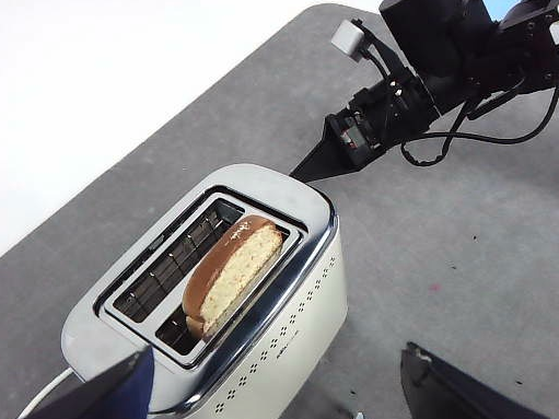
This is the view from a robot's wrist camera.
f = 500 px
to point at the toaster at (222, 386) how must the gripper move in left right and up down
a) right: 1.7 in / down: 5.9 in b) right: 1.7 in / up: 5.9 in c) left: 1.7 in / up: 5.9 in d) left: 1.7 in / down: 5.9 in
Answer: d) left: 1.7 in / down: 5.9 in
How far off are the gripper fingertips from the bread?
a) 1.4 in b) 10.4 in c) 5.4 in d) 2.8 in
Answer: b) 10.4 in
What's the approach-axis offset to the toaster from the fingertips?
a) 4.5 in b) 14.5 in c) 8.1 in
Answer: c) 8.1 in
